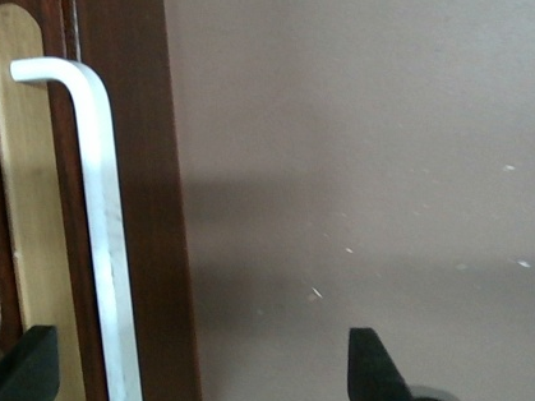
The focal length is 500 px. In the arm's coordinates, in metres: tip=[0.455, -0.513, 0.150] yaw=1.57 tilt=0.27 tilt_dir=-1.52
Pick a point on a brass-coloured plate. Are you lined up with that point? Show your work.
Brass-coloured plate: at (31, 236)
Spot straight below the gripper: (284, 239)
Error right in the image: about -0.066 m
Error up in the image: about 0.036 m
Image right, in the arm's axes = (cos(yaw), sin(yaw)) = (cos(1.57), sin(1.57)) = (0.001, 1.000)
Image up, in the arm's axes = (-sin(yaw), cos(yaw)) = (-1.000, 0.001)
Move = error right * image right + error up * image up = -0.066 * (0.001, 1.000) + 0.036 * (-1.000, 0.001) = (-0.036, -0.066) m
New position = tip + move = (0.455, -0.513) + (-0.036, -0.066) = (0.419, -0.579) m
Distance to move = sqrt((-0.036)^2 + (-0.066)^2) = 0.075 m
Lined up (within 0.02 m)? 0.075 >= 0.02, so no
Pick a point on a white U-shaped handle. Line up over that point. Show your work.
White U-shaped handle: at (104, 236)
Spot straight below the gripper: (284, 239)
Error right in the image: about -0.038 m
Error up in the image: about 0.037 m
Image right, in the arm's axes = (cos(yaw), sin(yaw)) = (cos(1.57), sin(1.57)) = (0.001, 1.000)
Image up, in the arm's axes = (-sin(yaw), cos(yaw)) = (-1.000, 0.001)
Move = error right * image right + error up * image up = -0.038 * (0.001, 1.000) + 0.037 * (-1.000, 0.001) = (-0.037, -0.038) m
New position = tip + move = (0.455, -0.513) + (-0.037, -0.038) = (0.418, -0.551) m
Distance to move = sqrt((-0.037)^2 + (-0.038)^2) = 0.053 m
Lined up before moving (within 0.02 m)? 0.053 >= 0.02, so no
